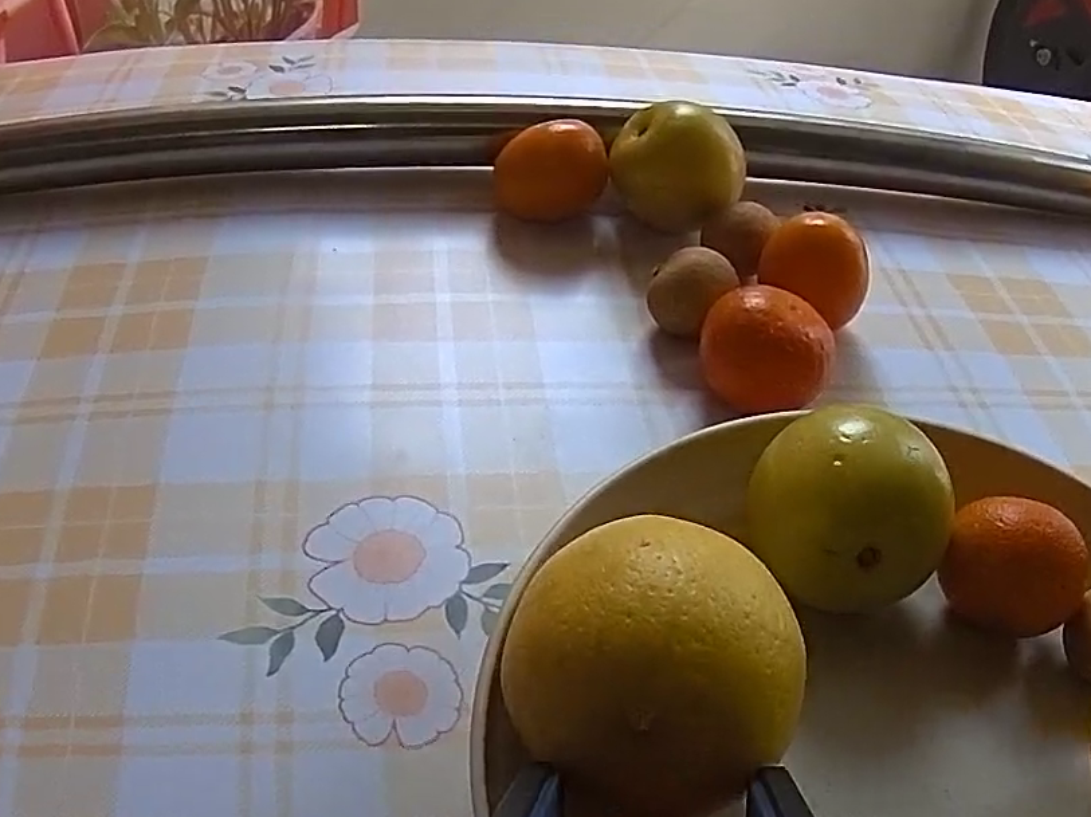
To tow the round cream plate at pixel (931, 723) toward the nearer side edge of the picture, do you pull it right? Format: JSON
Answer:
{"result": "yes"}
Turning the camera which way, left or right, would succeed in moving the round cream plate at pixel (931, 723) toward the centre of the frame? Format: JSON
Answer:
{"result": "right"}
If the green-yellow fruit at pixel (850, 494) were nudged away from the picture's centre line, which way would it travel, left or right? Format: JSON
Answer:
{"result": "right"}
